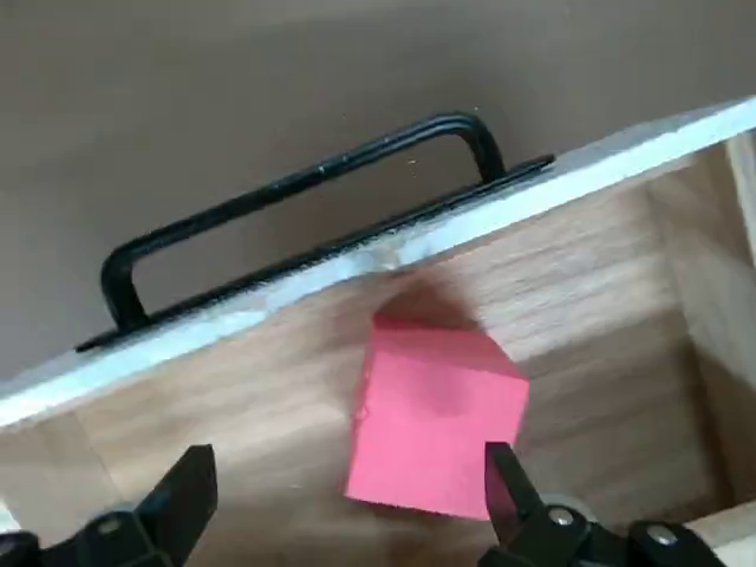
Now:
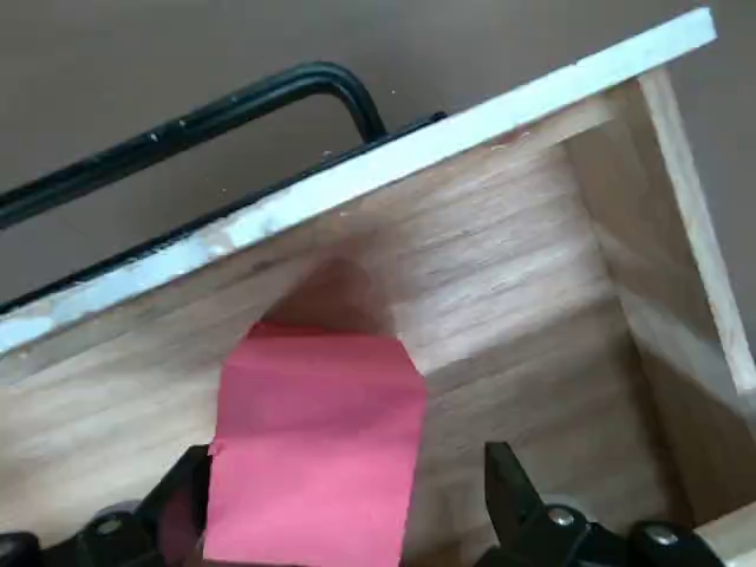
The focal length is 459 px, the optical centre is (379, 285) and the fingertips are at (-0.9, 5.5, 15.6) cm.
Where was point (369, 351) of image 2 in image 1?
[472, 345]
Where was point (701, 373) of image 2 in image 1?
[753, 376]
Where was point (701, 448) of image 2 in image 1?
[749, 442]
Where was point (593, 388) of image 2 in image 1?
[652, 384]
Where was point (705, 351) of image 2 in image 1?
out of view
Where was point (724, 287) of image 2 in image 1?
out of view
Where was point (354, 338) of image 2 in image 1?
[459, 333]
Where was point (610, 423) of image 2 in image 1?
[664, 415]
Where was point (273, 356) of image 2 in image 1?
[403, 346]
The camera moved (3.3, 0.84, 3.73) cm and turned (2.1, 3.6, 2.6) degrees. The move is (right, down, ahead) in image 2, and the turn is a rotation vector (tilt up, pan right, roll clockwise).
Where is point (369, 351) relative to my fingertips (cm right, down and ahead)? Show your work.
Match in image 1: (472, 345)
Lens distortion: small
Corrected for the turn = (472, 345) rotated by (-2.1, -3.6, -2.6) degrees = (446, 358)
Disparity in x = 446 - 369 = 77 px
Pixels from centre = 446 - 379 = 67 px
Depth = (focal length × move right - pixels from centre × move ahead) / disparity = (459 × 3.3 - 67 × 3.73) / 77 = (1514.7 - 249.91) / 77 = 1264.79 / 77 = 16.4 cm
Right of the camera = (x - centre x) × depth / focal length = (369 - 379) × 16.4 / 459 = -0.4 cm
Down from the camera = (y - centre y) × depth / focal length = (351 - 285) × 16.4 / 459 = 2.4 cm
From the fingertips = (right, down, depth) - fingertips = (-0.4, 2.4, 16.4) - (-0.9, 5.5, 15.6) = (0.5, -3.1, 0.8) cm
Would closing now pinch that exact spot? no
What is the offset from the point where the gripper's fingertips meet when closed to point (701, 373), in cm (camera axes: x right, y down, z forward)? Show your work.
Match in image 1: (753, 376)
Lens distortion: small, but there's too little parallax to triangulate reliably
Depth by eye ≈ 17.1 cm
Right of the camera = (x - centre x) × depth / focal length = (701 - 379) × 17.1 / 459 = 12.0 cm
Down from the camera = (y - centre y) × depth / focal length = (373 - 285) × 17.1 / 459 = 3.3 cm
From the fingertips = (right, down, depth) - fingertips = (12.0, 3.3, 17.1) - (-0.9, 5.5, 15.6) = (12.9, -2.2, 1.5) cm
Would closing now pinch that exact spot? no
